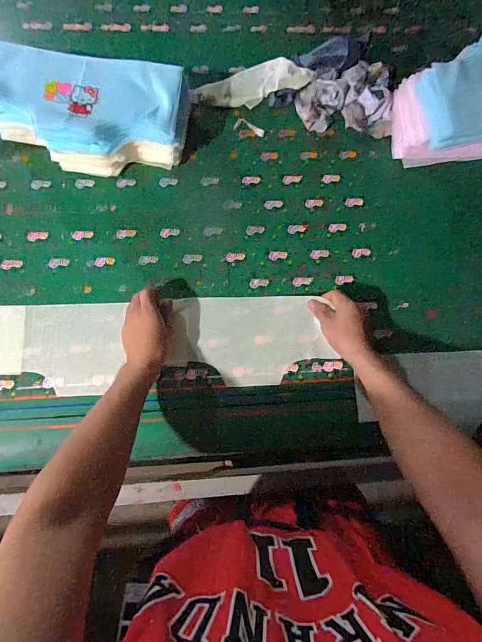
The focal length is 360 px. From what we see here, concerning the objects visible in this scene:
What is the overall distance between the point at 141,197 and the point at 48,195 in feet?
0.540

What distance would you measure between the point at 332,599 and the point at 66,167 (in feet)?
2.424

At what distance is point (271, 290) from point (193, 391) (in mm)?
218

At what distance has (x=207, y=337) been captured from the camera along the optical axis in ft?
1.982

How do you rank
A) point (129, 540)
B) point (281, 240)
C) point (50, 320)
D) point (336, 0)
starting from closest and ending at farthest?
point (129, 540)
point (50, 320)
point (281, 240)
point (336, 0)

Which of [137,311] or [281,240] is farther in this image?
[281,240]

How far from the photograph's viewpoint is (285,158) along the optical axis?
0.689 m

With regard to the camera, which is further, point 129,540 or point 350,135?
point 350,135

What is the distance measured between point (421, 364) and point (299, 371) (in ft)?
0.673

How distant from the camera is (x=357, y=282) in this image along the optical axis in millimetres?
647

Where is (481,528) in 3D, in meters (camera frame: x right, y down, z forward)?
(0.229, 0.198, 0.342)

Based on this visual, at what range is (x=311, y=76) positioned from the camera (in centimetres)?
68.5

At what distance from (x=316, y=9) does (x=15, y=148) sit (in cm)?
68.0

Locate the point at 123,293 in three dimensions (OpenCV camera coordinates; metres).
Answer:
(-0.201, -0.047, 0.615)

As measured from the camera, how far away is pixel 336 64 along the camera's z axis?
2.299 feet

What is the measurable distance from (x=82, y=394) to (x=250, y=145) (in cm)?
54.3

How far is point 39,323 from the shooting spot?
588 millimetres

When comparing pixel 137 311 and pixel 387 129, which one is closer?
pixel 137 311

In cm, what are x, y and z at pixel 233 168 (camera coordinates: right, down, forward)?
(-1.4, -28.9, 67.9)

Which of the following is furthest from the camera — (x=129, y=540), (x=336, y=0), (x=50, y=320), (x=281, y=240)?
(x=336, y=0)

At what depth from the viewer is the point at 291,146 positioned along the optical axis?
0.693m

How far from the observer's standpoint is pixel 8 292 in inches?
23.78

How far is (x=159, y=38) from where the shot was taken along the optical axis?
74.9 cm
